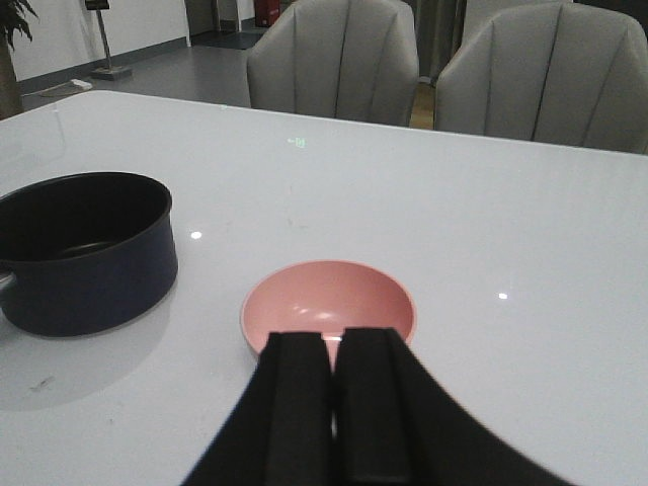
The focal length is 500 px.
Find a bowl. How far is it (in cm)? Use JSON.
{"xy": [320, 296], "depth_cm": 43.8}
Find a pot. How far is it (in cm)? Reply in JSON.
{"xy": [88, 260], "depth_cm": 39.7}
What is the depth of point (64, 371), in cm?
40.7
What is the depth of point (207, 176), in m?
0.731
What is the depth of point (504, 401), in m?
0.379
